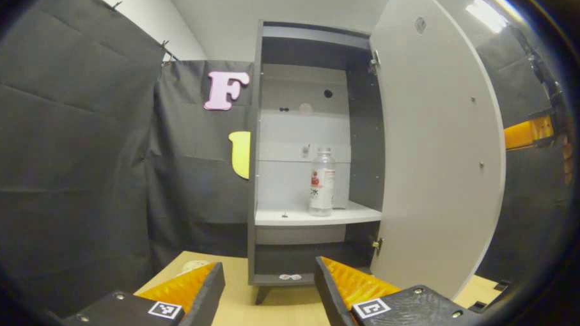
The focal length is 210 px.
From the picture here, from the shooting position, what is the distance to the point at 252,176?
470 millimetres

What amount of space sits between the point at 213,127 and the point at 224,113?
0.13 metres

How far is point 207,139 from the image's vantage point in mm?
1116

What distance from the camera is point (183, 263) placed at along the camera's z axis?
0.69 meters

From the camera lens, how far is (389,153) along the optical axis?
52.1cm

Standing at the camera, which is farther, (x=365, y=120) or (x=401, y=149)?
(x=365, y=120)

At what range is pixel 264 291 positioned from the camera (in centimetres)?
49.8

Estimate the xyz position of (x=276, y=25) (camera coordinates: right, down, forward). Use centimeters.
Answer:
(-2.6, -49.6, 51.4)

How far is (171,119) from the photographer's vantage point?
1.06 metres

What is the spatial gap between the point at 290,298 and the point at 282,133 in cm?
69.2

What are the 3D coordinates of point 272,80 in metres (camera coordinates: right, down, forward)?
(-0.068, -0.395, 0.799)

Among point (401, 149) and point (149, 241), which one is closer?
point (401, 149)

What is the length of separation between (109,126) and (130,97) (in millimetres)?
263

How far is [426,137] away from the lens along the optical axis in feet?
1.22

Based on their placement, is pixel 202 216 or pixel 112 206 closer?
pixel 112 206

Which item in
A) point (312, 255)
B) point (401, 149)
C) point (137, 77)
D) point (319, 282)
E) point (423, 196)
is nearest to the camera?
point (319, 282)

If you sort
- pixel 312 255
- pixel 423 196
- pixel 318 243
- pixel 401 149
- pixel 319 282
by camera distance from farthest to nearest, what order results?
pixel 318 243, pixel 312 255, pixel 401 149, pixel 423 196, pixel 319 282

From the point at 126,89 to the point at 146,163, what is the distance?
51.2cm

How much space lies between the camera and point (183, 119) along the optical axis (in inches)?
43.22

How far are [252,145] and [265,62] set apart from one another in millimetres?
535

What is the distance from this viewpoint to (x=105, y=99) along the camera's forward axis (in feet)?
2.08

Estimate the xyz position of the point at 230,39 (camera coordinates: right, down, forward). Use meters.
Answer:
(-0.819, -2.084, 2.407)

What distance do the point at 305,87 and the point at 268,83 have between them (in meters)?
0.16
